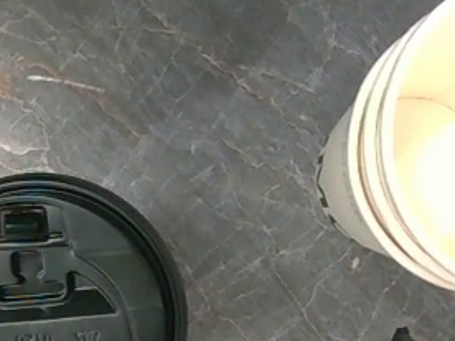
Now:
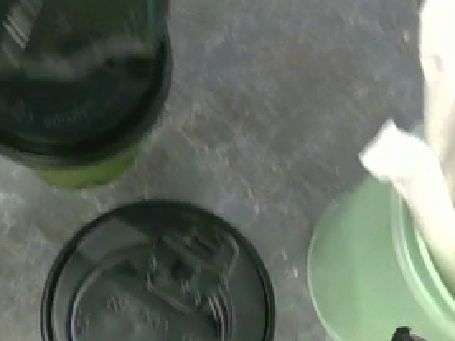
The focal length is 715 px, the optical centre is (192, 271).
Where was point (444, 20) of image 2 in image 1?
out of view
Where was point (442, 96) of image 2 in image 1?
out of view
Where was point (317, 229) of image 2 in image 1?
out of view
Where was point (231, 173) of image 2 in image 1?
out of view
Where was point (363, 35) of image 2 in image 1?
out of view
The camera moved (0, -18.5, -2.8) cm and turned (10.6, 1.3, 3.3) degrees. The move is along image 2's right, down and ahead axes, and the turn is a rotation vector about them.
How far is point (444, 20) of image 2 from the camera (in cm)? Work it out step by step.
Match in image 1: out of view, so can't triangulate
Estimated depth ~ 19.6 cm
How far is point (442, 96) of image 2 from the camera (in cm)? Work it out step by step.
Match in image 1: out of view, so can't triangulate
Estimated depth ~ 20.4 cm
